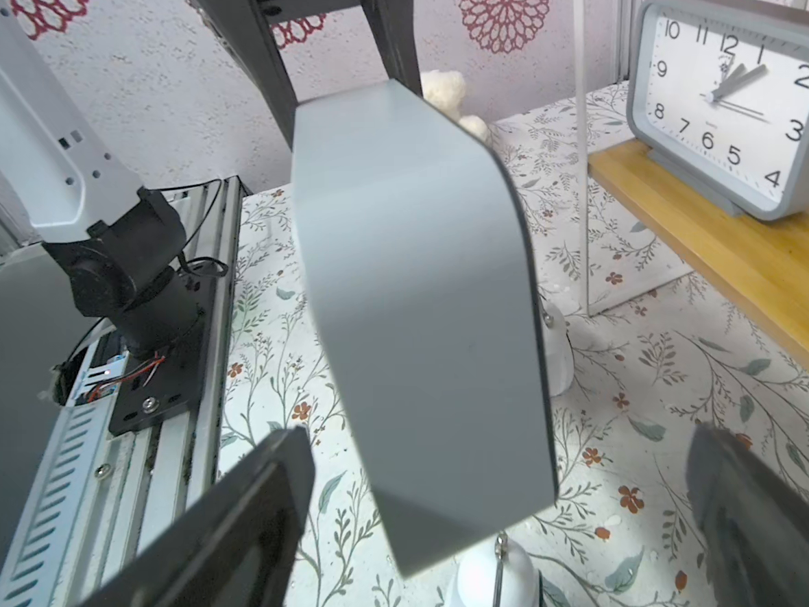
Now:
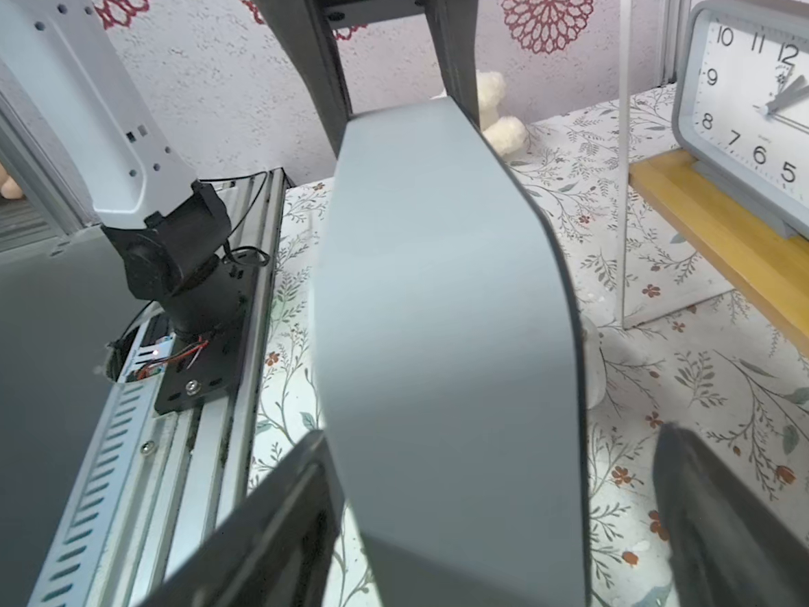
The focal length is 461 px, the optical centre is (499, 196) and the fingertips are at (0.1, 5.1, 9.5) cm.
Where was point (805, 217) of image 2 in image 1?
[750, 195]
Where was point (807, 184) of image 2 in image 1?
[750, 165]
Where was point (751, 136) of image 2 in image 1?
[699, 123]
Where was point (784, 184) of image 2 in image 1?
[731, 167]
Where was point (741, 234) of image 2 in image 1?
[694, 216]
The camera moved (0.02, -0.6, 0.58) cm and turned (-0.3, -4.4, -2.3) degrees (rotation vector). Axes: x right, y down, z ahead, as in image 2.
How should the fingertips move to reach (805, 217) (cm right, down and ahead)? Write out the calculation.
Match in image 1: (750, 195)
Lens distortion: small, but non-square pixels can throw off triangulation
Depth by eye ≈ 25.6 cm
Right of the camera = (x - centre x) * depth / focal length = (805 - 499) * 25.6 / 461 = 17.0 cm
Down from the camera = (y - centre y) * depth / focal length = (217 - 196) * 25.6 / 461 = 1.2 cm
From the fingertips = (right, down, depth) - fingertips = (17.0, 1.2, 25.6) - (0.1, 5.1, 9.5) = (16.9, -3.9, 16.1) cm
Between the fingers? no
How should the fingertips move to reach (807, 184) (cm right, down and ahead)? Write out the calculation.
Match in image 1: (750, 165)
Lens distortion: small, but non-square pixels can throw off triangulation
Depth by eye ≈ 25.7 cm
Right of the camera = (x - centre x) * depth / focal length = (807 - 499) * 25.7 / 461 = 17.2 cm
Down from the camera = (y - centre y) * depth / focal length = (184 - 196) * 25.7 / 461 = -0.7 cm
From the fingertips = (right, down, depth) - fingertips = (17.2, -0.7, 25.7) - (0.1, 5.1, 9.5) = (17.1, -5.8, 16.2) cm
Between the fingers? no
